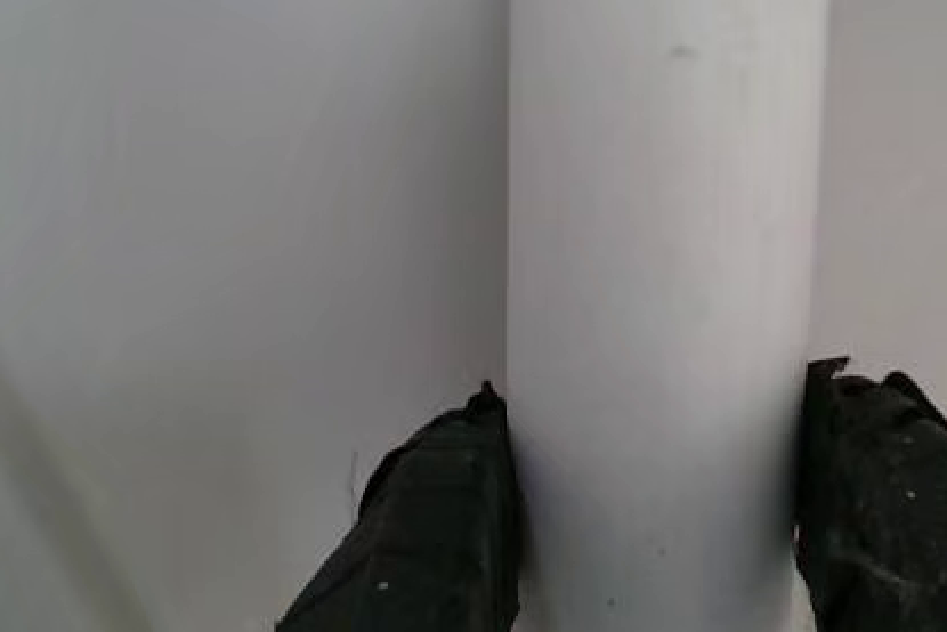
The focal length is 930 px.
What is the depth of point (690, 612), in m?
0.088
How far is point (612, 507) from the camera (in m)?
0.085
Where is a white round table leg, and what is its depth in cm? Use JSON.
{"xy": [674, 122], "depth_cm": 7.6}
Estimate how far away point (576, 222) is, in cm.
8.1
